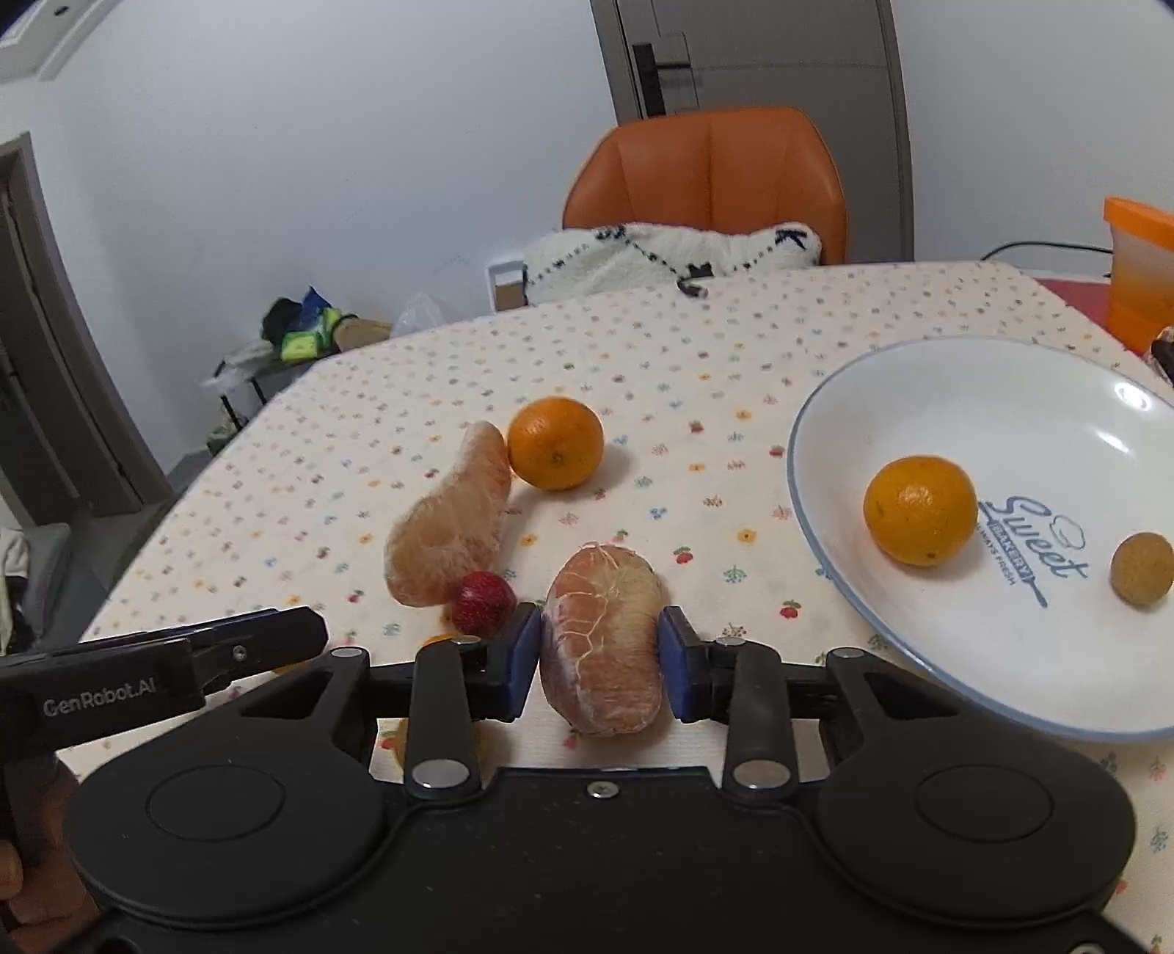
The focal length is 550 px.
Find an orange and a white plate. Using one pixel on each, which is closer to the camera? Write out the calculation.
Orange: at (556, 442), depth ≈ 23.1 cm
White plate: at (808, 456), depth ≈ 18.0 cm
Compare the depths: 18.0 < 23.1
Answer: white plate
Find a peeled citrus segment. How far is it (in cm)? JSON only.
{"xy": [604, 646], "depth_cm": 12.2}
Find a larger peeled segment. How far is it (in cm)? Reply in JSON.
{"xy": [452, 529], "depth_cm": 19.5}
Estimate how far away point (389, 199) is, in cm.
151.1
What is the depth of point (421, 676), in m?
0.081
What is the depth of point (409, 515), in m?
0.183
